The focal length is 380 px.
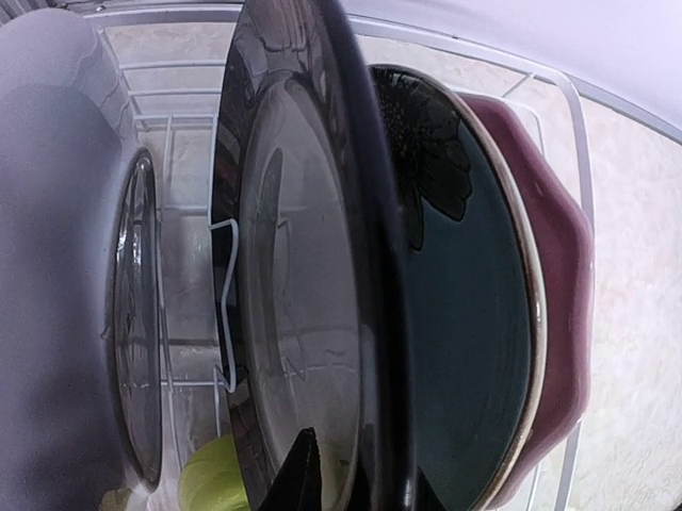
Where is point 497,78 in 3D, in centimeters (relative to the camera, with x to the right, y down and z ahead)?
(14.8, -17.0, 31.1)

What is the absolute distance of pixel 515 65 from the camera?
320 millimetres

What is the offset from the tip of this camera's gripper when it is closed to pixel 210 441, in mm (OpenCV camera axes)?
(-97, 84, 146)

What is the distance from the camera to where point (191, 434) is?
23.7 cm

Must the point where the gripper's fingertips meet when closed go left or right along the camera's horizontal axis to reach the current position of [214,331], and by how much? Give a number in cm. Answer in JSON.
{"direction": "left", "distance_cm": 8.8}

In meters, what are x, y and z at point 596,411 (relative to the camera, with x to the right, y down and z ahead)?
(0.291, 0.178, 0.337)

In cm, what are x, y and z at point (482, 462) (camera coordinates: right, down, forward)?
(3.6, 5.3, 8.3)

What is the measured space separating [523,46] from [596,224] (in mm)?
203

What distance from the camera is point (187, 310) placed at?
0.241 meters

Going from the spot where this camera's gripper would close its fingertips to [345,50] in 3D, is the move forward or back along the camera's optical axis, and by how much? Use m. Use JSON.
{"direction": "back", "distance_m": 0.033}

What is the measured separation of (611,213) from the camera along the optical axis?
0.347 metres

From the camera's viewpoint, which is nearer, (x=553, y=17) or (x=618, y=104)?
(x=553, y=17)

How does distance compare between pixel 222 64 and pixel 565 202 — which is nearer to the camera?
pixel 565 202

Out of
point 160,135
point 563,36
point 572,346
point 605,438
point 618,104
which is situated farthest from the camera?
point 618,104

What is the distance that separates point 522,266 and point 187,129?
0.789ft

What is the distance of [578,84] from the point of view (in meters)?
0.347

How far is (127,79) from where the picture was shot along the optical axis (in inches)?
9.13

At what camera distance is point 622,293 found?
0.350 metres

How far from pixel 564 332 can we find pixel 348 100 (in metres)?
0.081

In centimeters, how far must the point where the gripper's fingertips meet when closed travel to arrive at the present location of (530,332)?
5.6

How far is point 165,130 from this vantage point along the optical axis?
0.239 m

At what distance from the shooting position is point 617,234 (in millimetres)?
349

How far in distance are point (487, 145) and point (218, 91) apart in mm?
227

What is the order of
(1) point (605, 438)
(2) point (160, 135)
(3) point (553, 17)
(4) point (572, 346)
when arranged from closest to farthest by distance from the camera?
(4) point (572, 346)
(2) point (160, 135)
(3) point (553, 17)
(1) point (605, 438)

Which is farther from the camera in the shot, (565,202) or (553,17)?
(553,17)

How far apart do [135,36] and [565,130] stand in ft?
1.352

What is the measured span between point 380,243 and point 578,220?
6.9 centimetres
